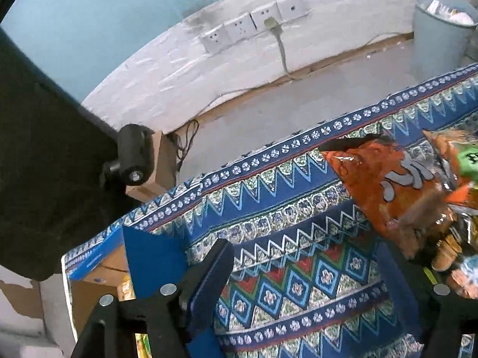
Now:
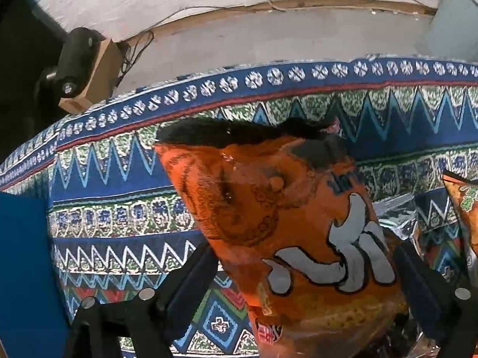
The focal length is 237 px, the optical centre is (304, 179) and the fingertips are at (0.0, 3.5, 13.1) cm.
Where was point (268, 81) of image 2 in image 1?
[345, 124]
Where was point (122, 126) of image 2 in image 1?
[265, 166]
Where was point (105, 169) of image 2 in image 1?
[256, 194]
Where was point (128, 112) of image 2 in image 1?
[268, 157]
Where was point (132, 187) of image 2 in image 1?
[281, 199]
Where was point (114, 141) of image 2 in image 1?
[261, 176]
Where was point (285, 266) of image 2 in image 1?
[389, 182]
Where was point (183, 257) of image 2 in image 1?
[325, 227]
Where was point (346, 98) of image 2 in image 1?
[383, 121]
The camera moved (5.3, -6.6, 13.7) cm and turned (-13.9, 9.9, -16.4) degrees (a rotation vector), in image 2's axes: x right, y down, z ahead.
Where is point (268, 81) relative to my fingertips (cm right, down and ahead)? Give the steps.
Same point in image 1: (345, 124)
Lens distortion: too large to triangulate
Estimated depth ≈ 14.1 cm
Right of the camera ≈ -2.3 cm
Down from the camera ≈ -6.2 cm
Offset = (right, down, depth) - fingertips = (-2.3, -6.2, 14.1) - (0.0, 3.5, 13.1) = (-2.3, -9.7, 1.0) cm
Would the fingertips close on that exact spot? no
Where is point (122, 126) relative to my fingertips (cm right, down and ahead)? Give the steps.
Same point in image 1: (265, 166)
Lens distortion: too large to triangulate
Estimated depth ≈ 13.4 cm
Right of the camera ≈ -13.5 cm
Down from the camera ≈ -3.9 cm
Offset = (right, down, depth) - fingertips = (-13.5, -3.9, 13.4) - (0.0, 3.5, 13.1) = (-13.5, -7.4, 0.3) cm
Would the fingertips close on that exact spot? no
